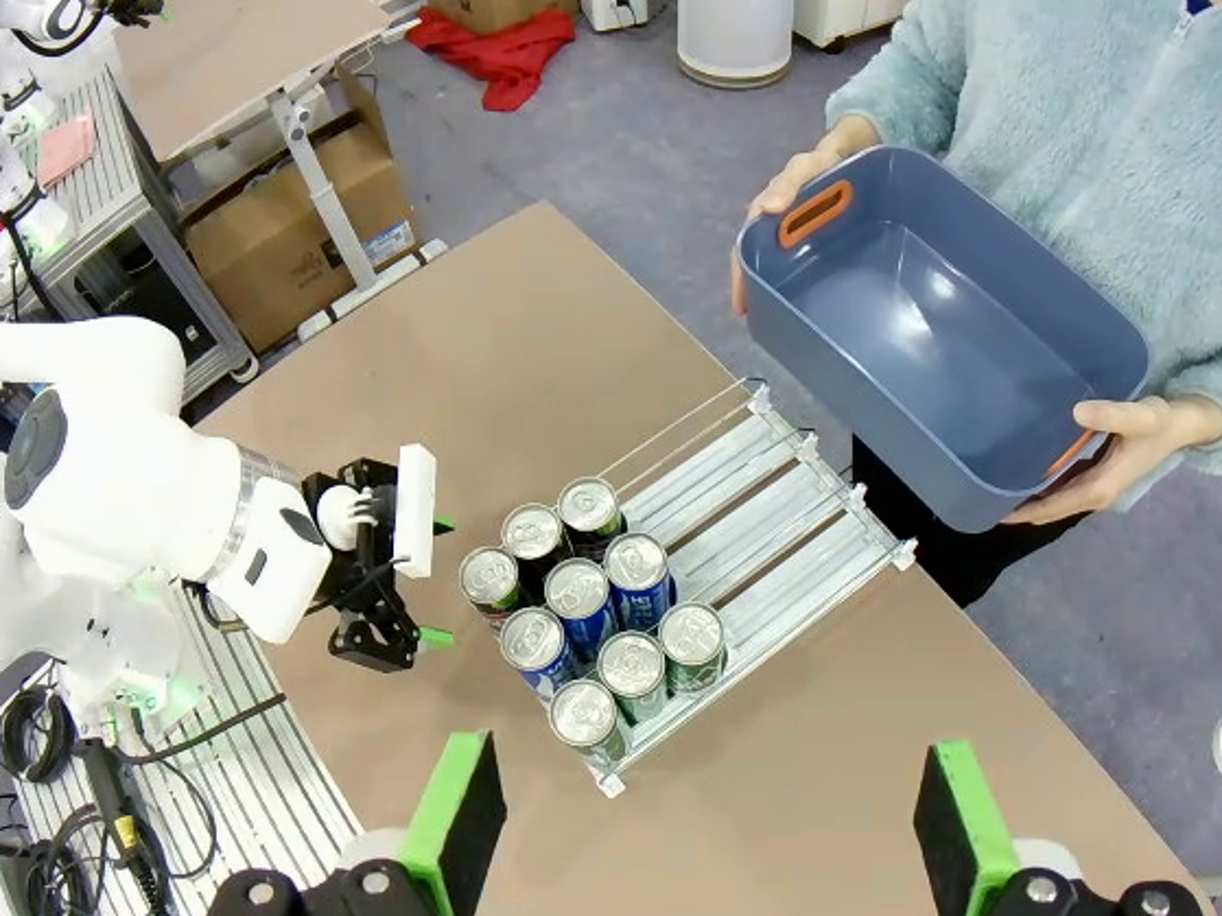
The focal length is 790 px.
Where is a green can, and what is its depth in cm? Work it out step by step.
Pixel: (689, 632)
Edge pixels: (664, 655), (724, 642)
Apparent size = sqrt((724 - 664)^2 + (655 - 642)^2) = 61 px
Physical size ≈ 4.7 cm
Distance from the camera = focal length * physical size / apparent size = 790 * 4.7 / 61 = 60.9 cm
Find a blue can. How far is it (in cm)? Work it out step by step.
Pixel: (637, 562)
Edge pixels: (615, 589), (669, 574)
Apparent size = sqrt((669 - 615)^2 + (589 - 574)^2) = 56 px
Physical size ≈ 4.5 cm
Distance from the camera = focal length * physical size / apparent size = 790 * 4.5 / 56 = 63.5 cm
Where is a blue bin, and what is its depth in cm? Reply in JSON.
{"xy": [923, 315], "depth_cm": 63.3}
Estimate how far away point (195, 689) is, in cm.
85.9
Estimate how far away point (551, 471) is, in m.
0.824
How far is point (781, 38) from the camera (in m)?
2.193
